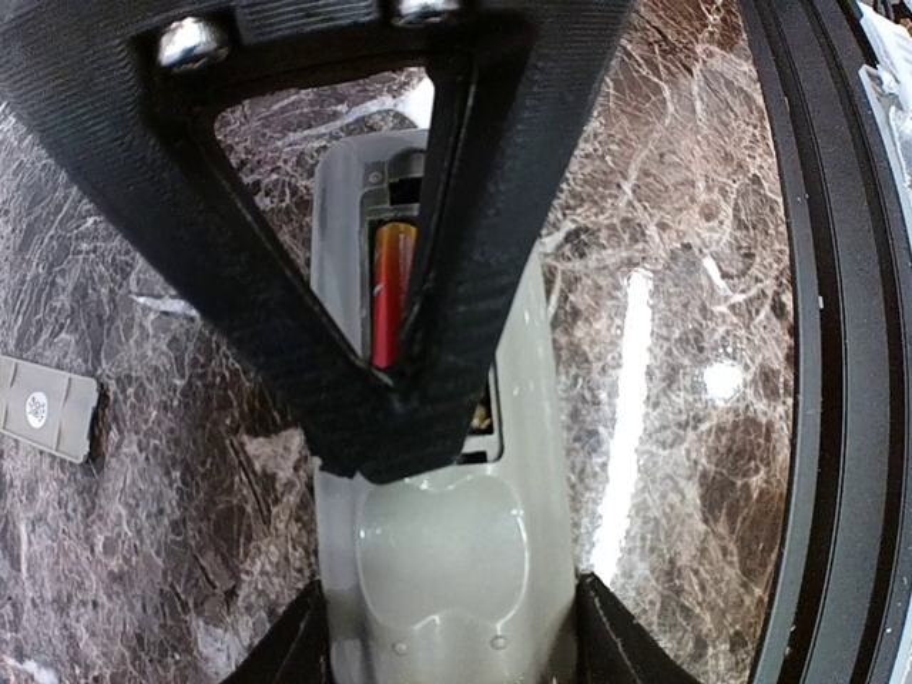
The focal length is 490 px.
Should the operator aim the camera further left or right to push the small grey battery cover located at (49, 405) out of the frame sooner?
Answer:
right
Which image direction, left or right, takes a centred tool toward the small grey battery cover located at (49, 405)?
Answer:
left
